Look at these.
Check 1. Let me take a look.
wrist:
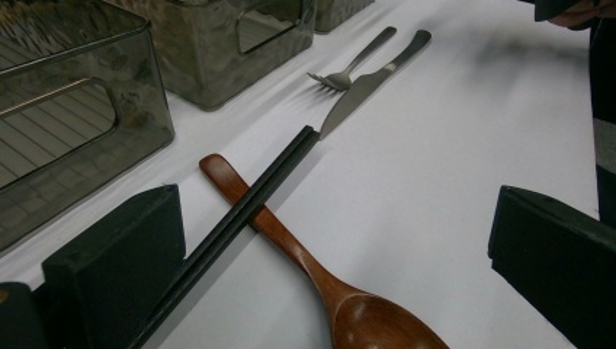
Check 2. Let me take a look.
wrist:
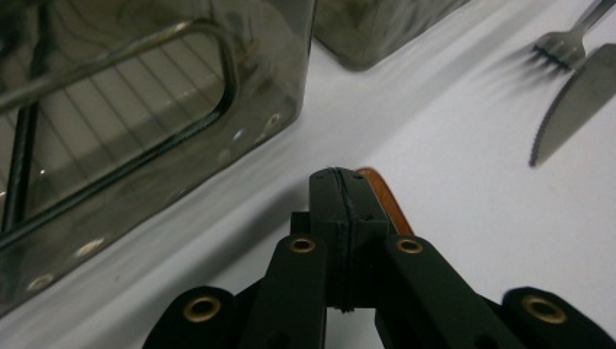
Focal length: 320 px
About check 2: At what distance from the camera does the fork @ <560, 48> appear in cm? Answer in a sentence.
The fork @ <560, 48> lies at roughly 16.3 centimetres from the camera.
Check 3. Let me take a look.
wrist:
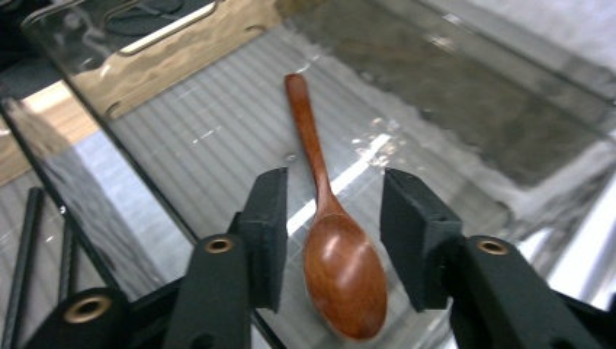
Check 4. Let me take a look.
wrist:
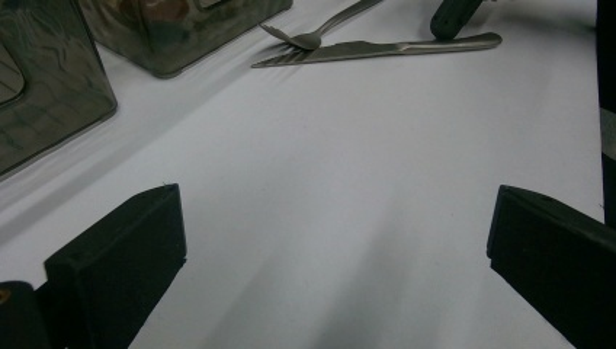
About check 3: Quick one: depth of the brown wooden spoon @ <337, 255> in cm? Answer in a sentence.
Relative to the camera, the brown wooden spoon @ <337, 255> sits at a depth of 16.7 centimetres.
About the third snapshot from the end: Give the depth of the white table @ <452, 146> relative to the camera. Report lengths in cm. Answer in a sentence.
Measured from the camera, the white table @ <452, 146> is 13.5 centimetres away.
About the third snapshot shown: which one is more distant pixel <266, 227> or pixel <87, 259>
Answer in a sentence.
As for pixel <266, 227> and pixel <87, 259>, the farther away is pixel <87, 259>.
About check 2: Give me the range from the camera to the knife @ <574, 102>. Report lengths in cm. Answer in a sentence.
The distance from the camera to the knife @ <574, 102> is 15.0 centimetres.
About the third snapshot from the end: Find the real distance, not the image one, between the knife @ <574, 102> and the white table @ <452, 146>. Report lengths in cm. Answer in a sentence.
The estimated distance from the white table @ <452, 146> to the knife @ <574, 102> is 7.1 centimetres.
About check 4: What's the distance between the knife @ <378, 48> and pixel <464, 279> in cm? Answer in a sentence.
The distance separating the knife @ <378, 48> and pixel <464, 279> is roughly 18.7 centimetres.
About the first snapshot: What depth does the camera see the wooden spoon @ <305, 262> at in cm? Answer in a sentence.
The range from the camera to the wooden spoon @ <305, 262> is 15.4 centimetres.
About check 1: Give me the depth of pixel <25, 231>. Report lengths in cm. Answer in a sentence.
Pixel <25, 231> is at a depth of 15.6 centimetres.
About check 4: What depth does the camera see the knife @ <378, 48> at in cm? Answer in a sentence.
The knife @ <378, 48> lies at roughly 25.6 centimetres from the camera.
